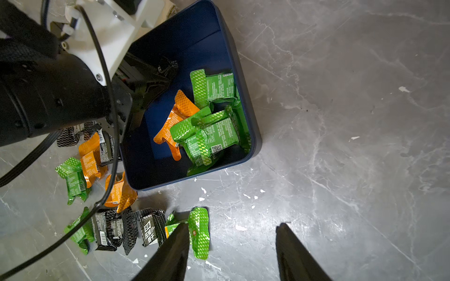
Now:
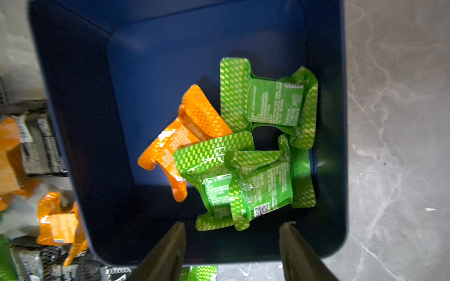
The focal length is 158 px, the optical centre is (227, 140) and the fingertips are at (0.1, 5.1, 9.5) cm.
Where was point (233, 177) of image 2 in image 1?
[198, 132]
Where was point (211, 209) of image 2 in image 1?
[193, 160]
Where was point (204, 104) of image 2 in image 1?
[184, 99]
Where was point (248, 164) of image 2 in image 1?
[206, 123]
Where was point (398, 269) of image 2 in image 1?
[348, 196]
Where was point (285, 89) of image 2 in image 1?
[223, 77]
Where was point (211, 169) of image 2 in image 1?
[190, 134]
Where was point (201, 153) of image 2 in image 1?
[184, 126]
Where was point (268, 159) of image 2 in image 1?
[217, 117]
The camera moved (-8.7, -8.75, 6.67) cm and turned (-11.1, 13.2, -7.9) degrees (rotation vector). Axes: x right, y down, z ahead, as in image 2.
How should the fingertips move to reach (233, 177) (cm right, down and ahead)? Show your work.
Same point in image 1: (198, 132)
Lens distortion: small
Corrected for the turn = (198, 132) rotated by (11.1, -13.2, 7.9) degrees = (160, 92)
Disparity in y = 92 - 177 = -85 px
Pixels from centre = 92 - 140 = -48 px
Depth = (focal length · move down - pixels from centre · move ahead) / disparity = (158 · (-8.75) - (-48) · 6.67) / (-85) = (-1382.5 - (-320.16)) / (-85) = -1062.34 / (-85) = 12.5 cm
Right of the camera ≈ 0.4 cm
Down from the camera ≈ 2.7 cm
Offset = (right, down, depth) - fingertips = (0.4, 2.7, 12.5) - (0.1, 5.1, 9.5) = (0.3, -2.4, 3.0) cm
Between the fingers? no
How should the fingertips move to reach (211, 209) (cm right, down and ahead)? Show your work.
Same point in image 1: (193, 160)
Lens distortion: small
Corrected for the turn = (193, 160) rotated by (11.1, -13.2, 7.9) degrees = (152, 122)
Disparity in y = 122 - 209 = -87 px
Pixels from centre = 122 - 140 = -18 px
Depth = (focal length · move down - pixels from centre · move ahead) / disparity = (158 · (-8.75) - (-18) · 6.67) / (-87) = (-1382.5 - (-120.06)) / (-87) = -1262.44 / (-87) = 14.5 cm
Right of the camera ≈ -1.5 cm
Down from the camera ≈ 5.9 cm
Offset = (right, down, depth) - fingertips = (-1.5, 5.9, 14.5) - (0.1, 5.1, 9.5) = (-1.6, 0.8, 5.0) cm
Between the fingers? no
